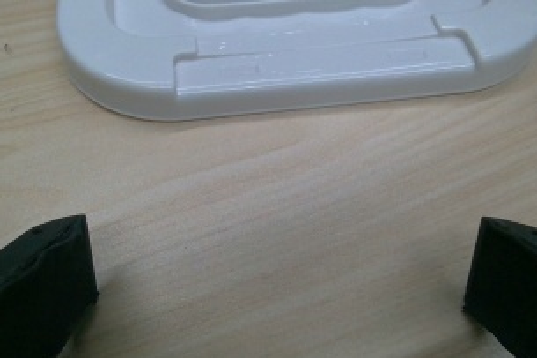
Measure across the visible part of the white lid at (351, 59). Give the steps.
Physical size ≈ 14.5 cm
Endpoints: (67, 59), (525, 59)
Size in the image = 525 - 67 = 458 px
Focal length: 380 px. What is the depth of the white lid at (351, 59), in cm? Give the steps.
Distance from the camera = focal length * physical size / size in the image = 380 * 14.5 / 458 = 12.0 cm
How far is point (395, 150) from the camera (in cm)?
11.6
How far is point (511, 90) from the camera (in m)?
0.13
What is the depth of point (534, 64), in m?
0.13
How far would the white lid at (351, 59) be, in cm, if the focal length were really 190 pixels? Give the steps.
Distance from the camera = focal length * physical size / size in the image = 190 * 14.5 / 458 = 6.0 cm
